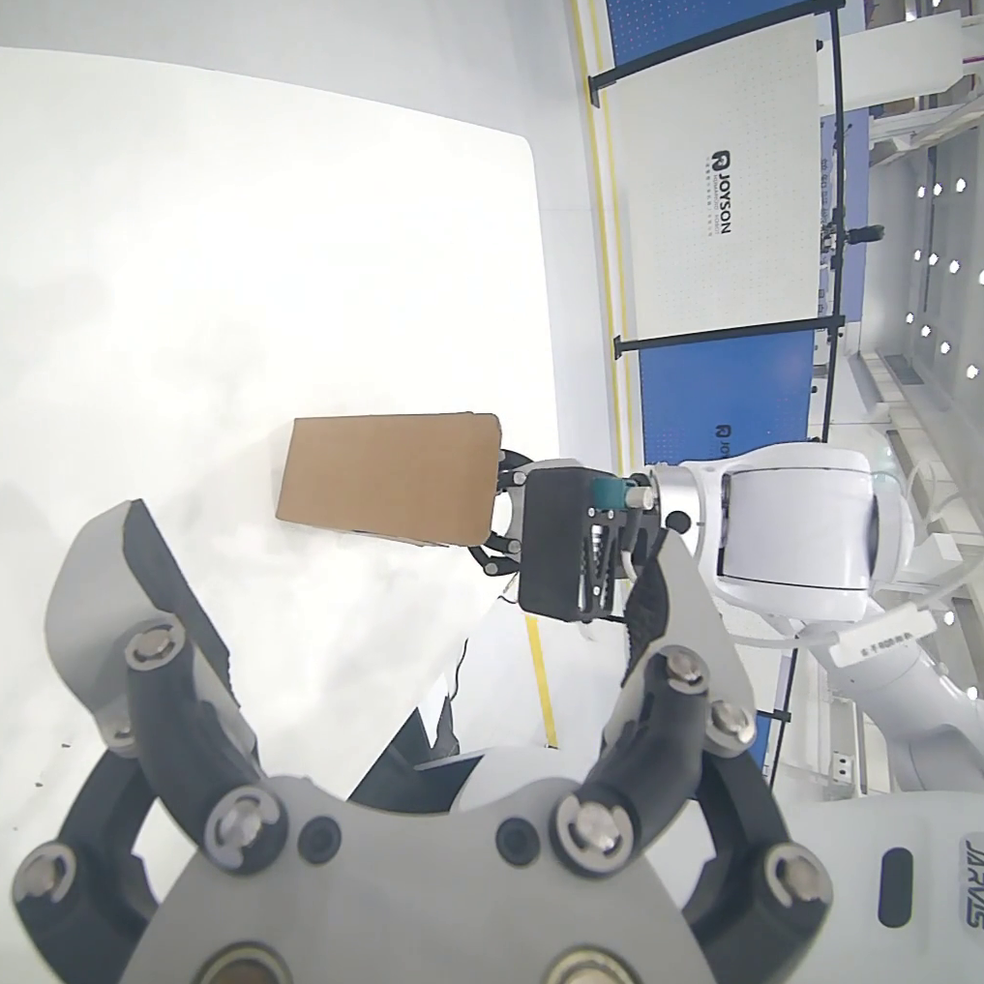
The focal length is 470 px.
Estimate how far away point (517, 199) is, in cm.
61.8
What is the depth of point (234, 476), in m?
0.325
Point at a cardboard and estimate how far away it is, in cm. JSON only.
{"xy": [389, 475], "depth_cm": 29.9}
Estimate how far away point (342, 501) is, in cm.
31.8
